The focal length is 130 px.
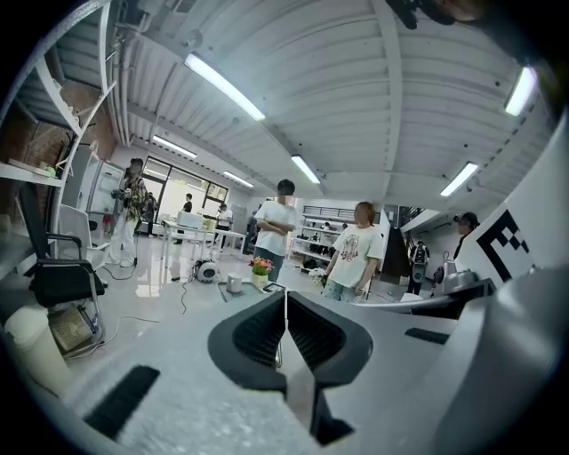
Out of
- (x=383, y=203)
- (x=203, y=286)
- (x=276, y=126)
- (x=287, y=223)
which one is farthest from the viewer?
(x=383, y=203)

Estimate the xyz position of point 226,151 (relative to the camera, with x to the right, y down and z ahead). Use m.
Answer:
(-1.599, -2.060, 3.228)

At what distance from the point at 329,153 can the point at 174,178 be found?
4908 millimetres

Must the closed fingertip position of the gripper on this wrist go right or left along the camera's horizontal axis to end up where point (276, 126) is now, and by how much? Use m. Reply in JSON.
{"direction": "left", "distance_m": 0.166}

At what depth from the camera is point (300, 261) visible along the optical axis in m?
4.32

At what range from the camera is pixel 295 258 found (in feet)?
14.59

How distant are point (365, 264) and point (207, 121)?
11.481 feet

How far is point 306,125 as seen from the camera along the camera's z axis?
6.405ft

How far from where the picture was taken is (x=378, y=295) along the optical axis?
111.41 inches

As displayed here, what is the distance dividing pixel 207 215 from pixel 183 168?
202.3 cm

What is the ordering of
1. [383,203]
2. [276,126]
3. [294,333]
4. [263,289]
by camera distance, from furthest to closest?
[383,203] > [276,126] > [263,289] > [294,333]

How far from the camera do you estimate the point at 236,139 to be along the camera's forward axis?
8.609ft

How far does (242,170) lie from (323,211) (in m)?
3.09

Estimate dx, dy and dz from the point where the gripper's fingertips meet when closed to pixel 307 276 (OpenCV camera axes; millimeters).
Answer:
(606, 1328, 3429)

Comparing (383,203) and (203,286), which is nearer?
(203,286)

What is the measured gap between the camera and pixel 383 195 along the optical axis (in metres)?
3.39

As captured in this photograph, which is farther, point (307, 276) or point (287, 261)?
point (287, 261)

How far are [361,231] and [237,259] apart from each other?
3.44m

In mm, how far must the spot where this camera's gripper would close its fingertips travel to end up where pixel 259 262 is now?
802

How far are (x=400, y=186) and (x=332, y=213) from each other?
232.9 centimetres

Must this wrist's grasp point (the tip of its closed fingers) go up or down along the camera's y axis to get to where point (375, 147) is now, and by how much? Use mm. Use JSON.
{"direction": "up", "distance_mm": 1496}

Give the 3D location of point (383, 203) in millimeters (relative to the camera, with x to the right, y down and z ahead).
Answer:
(3063, -707, 3597)

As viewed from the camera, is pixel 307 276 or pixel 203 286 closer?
pixel 203 286

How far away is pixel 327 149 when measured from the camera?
246.4cm

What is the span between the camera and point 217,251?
152.12 inches

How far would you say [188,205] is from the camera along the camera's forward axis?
361.0 cm

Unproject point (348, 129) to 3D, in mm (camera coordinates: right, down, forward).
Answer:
(1028, -1589, 1787)
